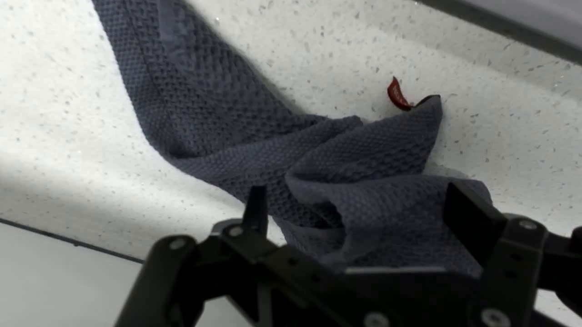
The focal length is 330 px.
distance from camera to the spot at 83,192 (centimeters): 26.1
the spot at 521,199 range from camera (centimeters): 23.0
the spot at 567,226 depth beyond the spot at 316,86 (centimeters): 4.7
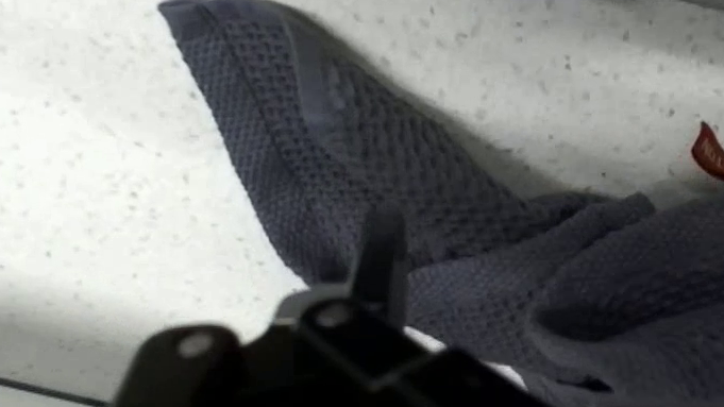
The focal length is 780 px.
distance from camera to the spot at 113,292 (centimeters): 34.6
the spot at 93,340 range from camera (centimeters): 37.1
